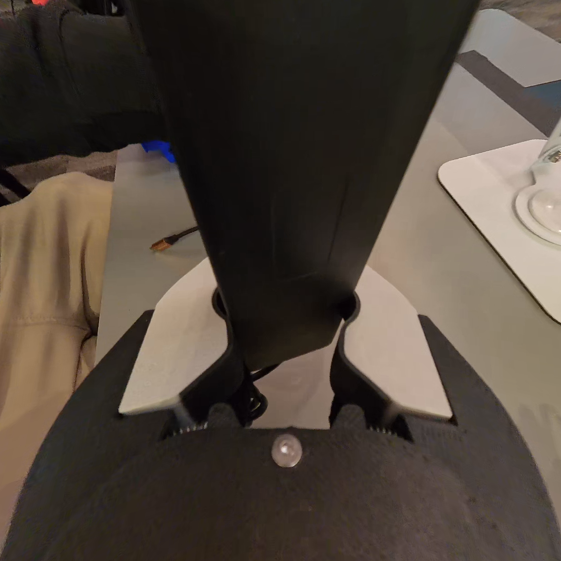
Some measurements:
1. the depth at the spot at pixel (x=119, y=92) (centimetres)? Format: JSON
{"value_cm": 20.0}
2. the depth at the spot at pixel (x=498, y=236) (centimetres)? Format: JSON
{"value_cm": 25.6}
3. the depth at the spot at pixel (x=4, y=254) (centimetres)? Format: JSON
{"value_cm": 29.7}
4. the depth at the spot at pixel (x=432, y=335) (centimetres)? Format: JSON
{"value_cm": 7.9}
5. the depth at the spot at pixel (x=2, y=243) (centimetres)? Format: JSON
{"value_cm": 30.5}
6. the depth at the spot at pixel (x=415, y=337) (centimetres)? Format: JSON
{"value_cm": 7.9}
